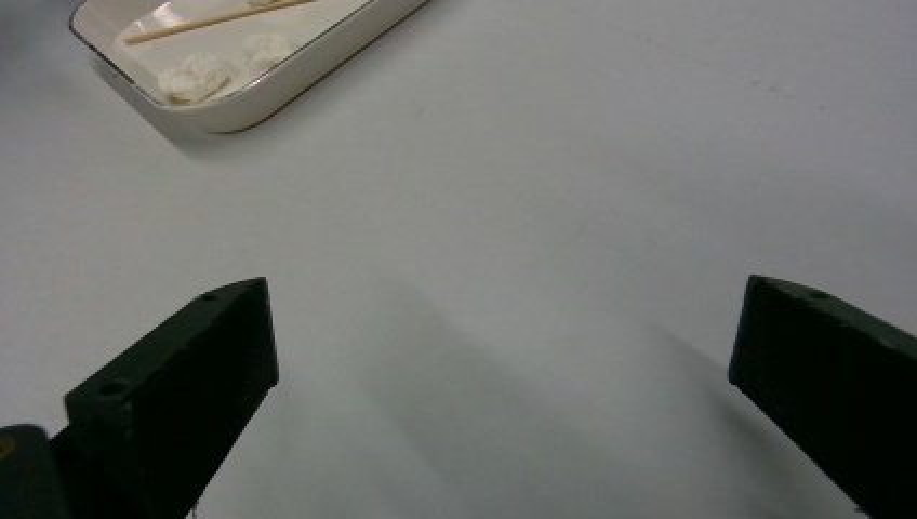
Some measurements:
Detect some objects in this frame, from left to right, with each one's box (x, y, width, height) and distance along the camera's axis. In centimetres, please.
1. white enamel tray: [69, 0, 357, 132]; 17.7 cm
2. white cotton ball: [158, 54, 73, 48]; 19.2 cm
3. white cotton ball: [242, 35, 52, 41]; 18.9 cm

